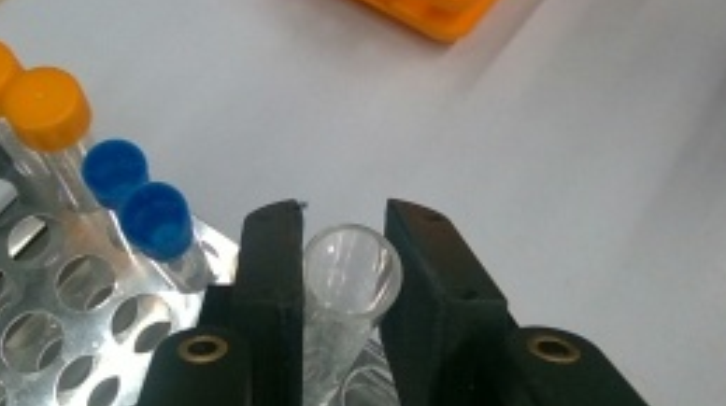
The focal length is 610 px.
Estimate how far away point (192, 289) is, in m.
0.187
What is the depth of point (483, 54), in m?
0.320
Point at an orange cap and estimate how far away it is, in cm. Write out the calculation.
Location: (43, 105)
Opposite edges: (16, 78), (78, 139)
Span in pixels = sqrt((78 - 16)**2 + (139 - 78)**2) = 87 px
True span ~ 2.3 cm
Distance from the camera = focal length * true span / span in pixels = 610 * 2.3 / 87 = 16.1 cm
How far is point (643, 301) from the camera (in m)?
0.260
